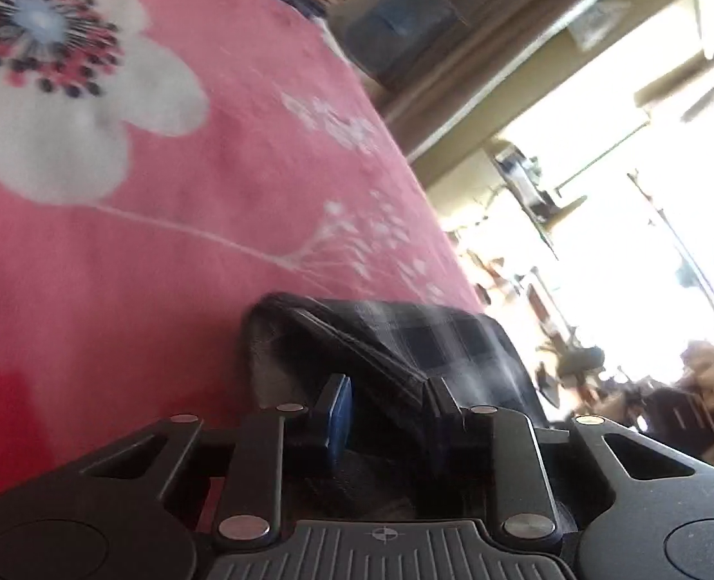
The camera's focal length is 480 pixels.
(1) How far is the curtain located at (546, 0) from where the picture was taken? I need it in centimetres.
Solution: 141.6
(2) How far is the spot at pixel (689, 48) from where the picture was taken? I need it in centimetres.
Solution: 175.8
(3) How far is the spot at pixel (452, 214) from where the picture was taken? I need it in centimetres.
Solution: 223.3
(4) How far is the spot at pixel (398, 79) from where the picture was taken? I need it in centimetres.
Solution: 167.8
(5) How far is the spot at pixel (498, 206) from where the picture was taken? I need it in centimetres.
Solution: 220.1
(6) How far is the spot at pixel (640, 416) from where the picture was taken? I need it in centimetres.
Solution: 149.3
